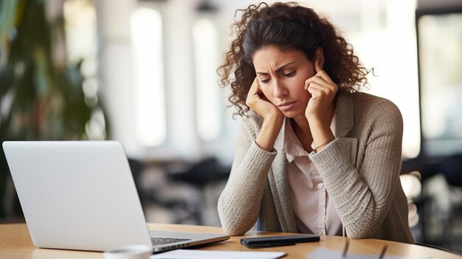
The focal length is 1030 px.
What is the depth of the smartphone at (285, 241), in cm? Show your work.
Opposite edges: (240, 244), (320, 238)
Physical span parallel to the image plane ≈ 15.0 cm
Apparent span = √((320 − 240)² + (244 − 238)²) = 80 px
Distance from the camera = focal length × physical span ÷ apparent span = 1030 × 15.0 ÷ 80 = 193.1 cm
